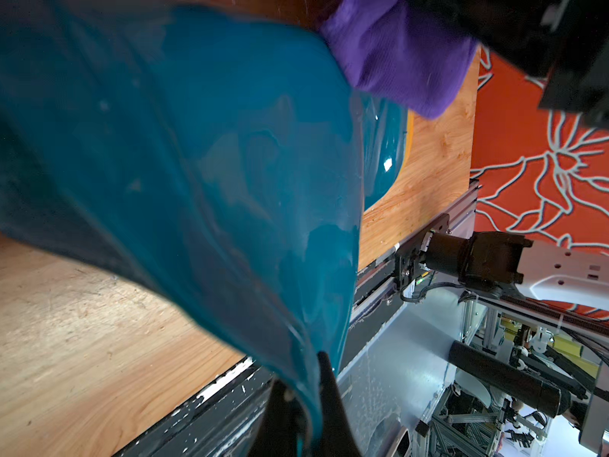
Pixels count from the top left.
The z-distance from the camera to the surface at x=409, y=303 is 0.470 m.
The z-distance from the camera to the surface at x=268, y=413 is 0.070 m.
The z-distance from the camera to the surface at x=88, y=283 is 0.144 m.
